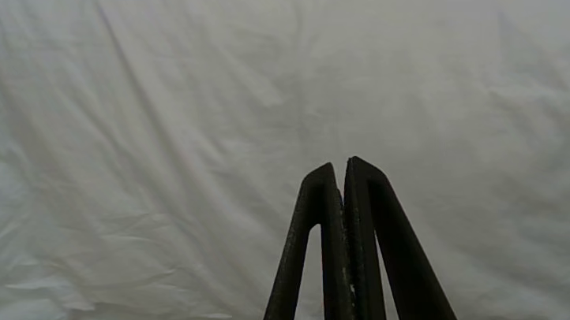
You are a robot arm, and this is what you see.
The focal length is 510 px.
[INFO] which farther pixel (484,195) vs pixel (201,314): Pixel (201,314)
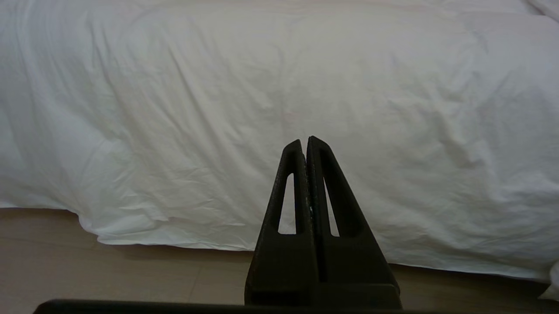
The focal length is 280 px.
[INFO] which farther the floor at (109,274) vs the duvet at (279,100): The floor
